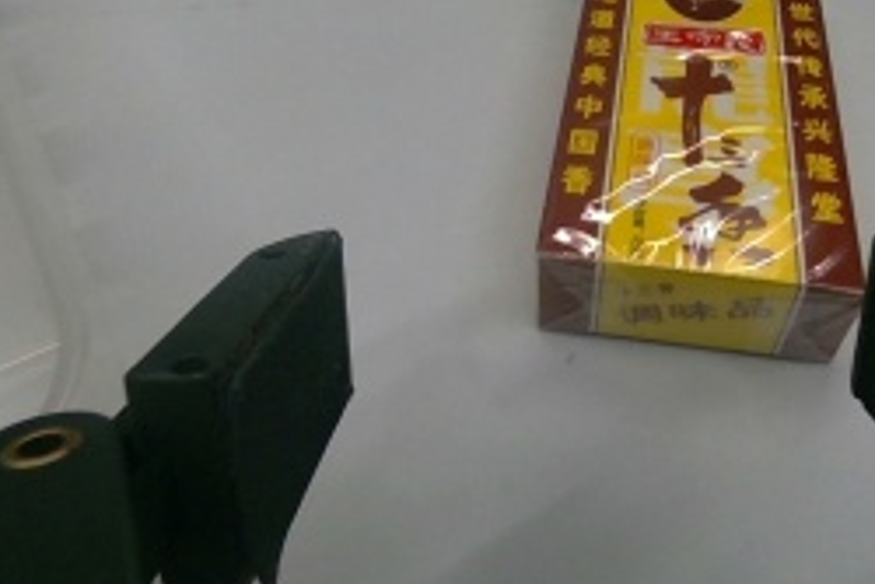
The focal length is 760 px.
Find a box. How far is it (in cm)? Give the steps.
Position in the image: (694, 229)
Opposite edges: (562, 131), (841, 154)
Size in pixels = sqrt((841 - 562)^2 + (154 - 131)^2) = 280 px
Physical size: about 5.7 cm
Distance = focal length * physical size / size in pixels = 760 * 5.7 / 280 = 15.5 cm
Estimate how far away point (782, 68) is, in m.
0.171
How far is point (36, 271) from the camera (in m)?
0.166
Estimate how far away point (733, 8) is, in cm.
18.5
